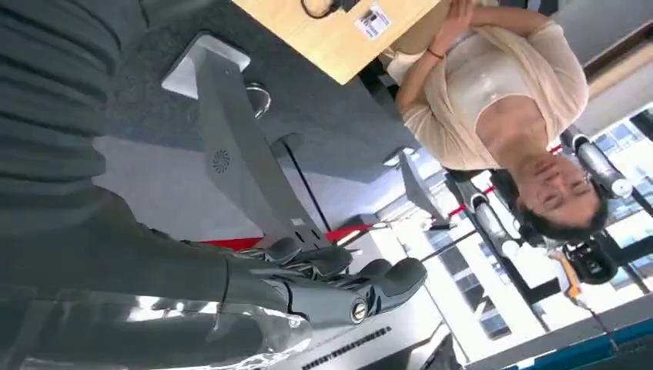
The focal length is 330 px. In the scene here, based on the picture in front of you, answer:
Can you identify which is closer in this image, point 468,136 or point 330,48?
point 330,48

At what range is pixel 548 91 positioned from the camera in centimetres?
89.3

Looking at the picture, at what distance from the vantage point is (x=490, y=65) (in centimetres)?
95.9

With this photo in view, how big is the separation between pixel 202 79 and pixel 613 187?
6.308 ft

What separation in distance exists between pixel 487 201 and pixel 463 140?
3.520 ft

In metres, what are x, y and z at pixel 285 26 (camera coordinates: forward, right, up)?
(0.585, -0.074, 0.284)

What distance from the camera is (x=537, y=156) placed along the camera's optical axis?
34.25 inches

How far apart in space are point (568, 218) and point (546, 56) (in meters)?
0.462

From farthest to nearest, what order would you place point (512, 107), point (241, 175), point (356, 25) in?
point (241, 175) > point (512, 107) > point (356, 25)

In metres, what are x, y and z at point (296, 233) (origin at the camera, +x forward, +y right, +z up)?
(1.258, -0.114, -0.175)

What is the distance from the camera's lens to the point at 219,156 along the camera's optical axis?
52.31 inches

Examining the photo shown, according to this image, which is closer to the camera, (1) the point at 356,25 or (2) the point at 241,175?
(1) the point at 356,25

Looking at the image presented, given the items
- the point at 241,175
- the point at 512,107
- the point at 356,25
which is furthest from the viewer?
the point at 241,175

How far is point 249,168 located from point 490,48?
897mm

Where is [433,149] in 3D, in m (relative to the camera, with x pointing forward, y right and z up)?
(1.070, 0.340, 0.123)

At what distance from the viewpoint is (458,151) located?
3.316 ft

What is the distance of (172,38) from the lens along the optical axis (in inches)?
54.90

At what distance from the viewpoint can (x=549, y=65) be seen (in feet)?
3.019

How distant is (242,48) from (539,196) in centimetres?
141.9

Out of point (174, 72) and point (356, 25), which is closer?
point (356, 25)

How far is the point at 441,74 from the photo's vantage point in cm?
103.3

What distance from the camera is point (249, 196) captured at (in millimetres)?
1268

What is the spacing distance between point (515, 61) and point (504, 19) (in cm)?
14.8
